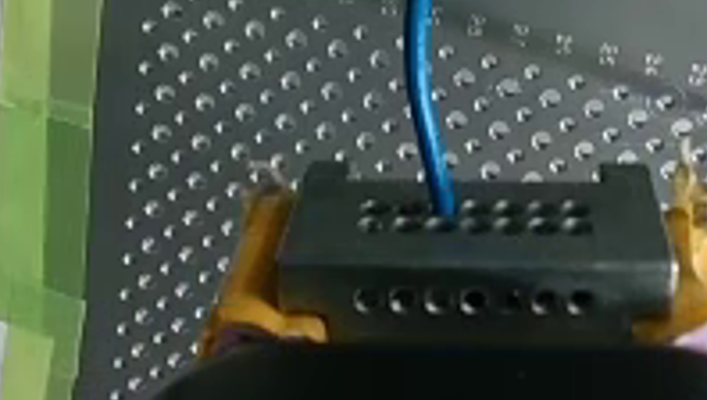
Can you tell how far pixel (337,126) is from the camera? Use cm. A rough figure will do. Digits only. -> 50
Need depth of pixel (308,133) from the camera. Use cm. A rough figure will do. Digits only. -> 51
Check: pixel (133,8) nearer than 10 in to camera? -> no
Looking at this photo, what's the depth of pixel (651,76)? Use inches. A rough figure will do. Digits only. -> 18
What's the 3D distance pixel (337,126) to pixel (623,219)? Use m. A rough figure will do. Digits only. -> 0.39
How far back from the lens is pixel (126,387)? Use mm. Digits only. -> 584
